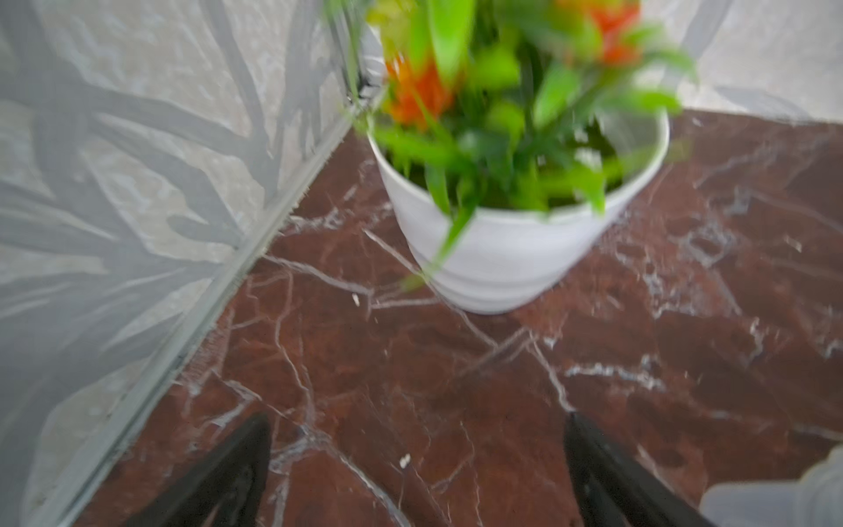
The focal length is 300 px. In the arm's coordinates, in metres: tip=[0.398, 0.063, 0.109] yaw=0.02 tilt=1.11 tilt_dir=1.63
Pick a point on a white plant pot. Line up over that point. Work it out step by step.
White plant pot: at (516, 251)
Spot straight below the gripper: (430, 458)
Offset right in the picture ~ 0.038 m
Offset up in the picture ~ 0.055 m
Picture right, in the arm's axes = (cos(yaw), sin(yaw)) = (cos(0.02), sin(0.02)) = (1.000, 0.020)
Picture up, in the arm's axes = (-sin(yaw), cos(yaw)) = (-0.020, 1.000)
Move = offset right * picture right + offset up * picture up = 0.038 * (1.000, 0.020) + 0.055 * (-0.020, 1.000) = (0.037, 0.056) m
Goal = tip + move = (0.398, 0.063) + (0.037, 0.056) = (0.435, 0.119) m
Length of the move = sqrt(0.037**2 + 0.056**2) = 0.067 m
Already lined up (within 0.02 m)? 0.067 >= 0.02, so no
